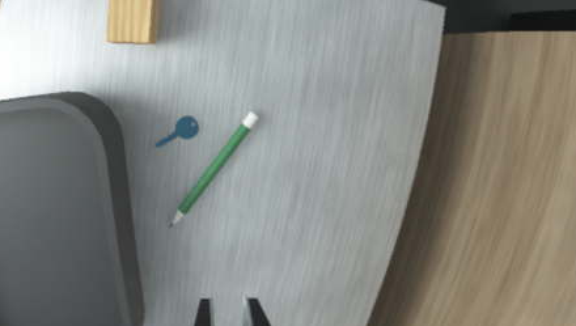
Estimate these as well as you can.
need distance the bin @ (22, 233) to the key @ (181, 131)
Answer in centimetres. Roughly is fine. Roughly 20 cm in a straight line.
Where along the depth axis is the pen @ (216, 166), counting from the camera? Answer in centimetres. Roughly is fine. The camera is 35 cm from the pen @ (216, 166).
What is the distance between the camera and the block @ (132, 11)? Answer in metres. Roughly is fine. Around 0.28 m.
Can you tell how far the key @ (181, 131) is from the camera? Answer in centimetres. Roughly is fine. 35 cm.
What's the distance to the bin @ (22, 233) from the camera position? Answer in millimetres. It's about 339 mm away.
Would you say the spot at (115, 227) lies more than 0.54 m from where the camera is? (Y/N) N
